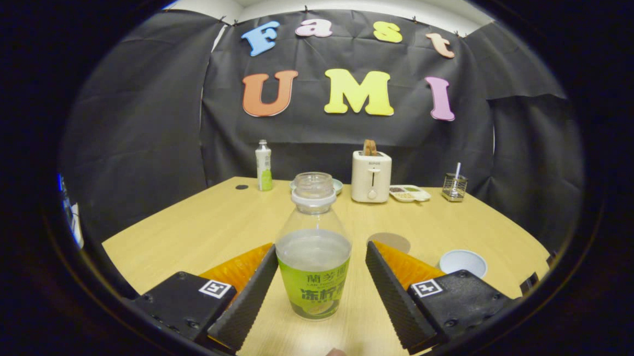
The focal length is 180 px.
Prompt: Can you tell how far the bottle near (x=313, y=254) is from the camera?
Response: 10.8 centimeters

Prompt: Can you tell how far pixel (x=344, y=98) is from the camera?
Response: 77.5 centimeters

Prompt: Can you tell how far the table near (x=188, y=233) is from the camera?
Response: 30.9 centimeters

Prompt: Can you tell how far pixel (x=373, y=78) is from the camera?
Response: 73.8 centimeters

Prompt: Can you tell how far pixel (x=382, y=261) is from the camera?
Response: 10.7 centimeters

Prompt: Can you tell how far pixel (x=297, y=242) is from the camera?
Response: 11.3 centimeters

